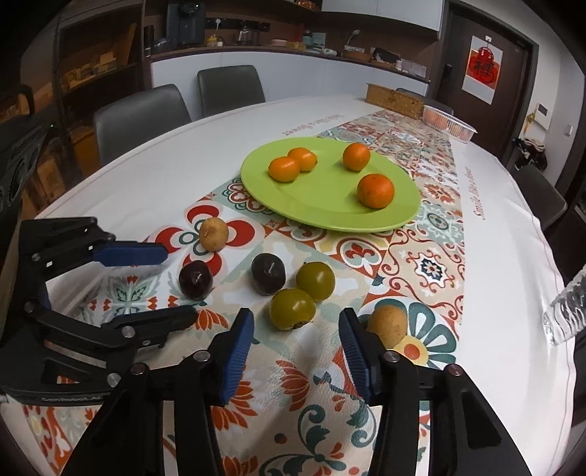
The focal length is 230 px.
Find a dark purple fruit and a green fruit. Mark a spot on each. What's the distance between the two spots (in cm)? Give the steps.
Dark purple fruit: pixel (196, 280), depth ≈ 14.2 cm
Green fruit: pixel (292, 308), depth ≈ 13.0 cm
Difference across the image ≈ 6.7 cm
Depth difference = 14.2 − 13.0 = 1.2 cm
Total distance = √(difference across the image² + depth difference²) = √(6.7² + 1.2²) = 6.8 cm
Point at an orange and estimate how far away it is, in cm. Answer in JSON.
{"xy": [375, 190], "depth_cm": 21.3}
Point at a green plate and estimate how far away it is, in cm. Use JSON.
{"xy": [322, 199], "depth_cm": 23.8}
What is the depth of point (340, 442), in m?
0.095
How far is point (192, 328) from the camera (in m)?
0.137
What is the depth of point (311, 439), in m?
0.097
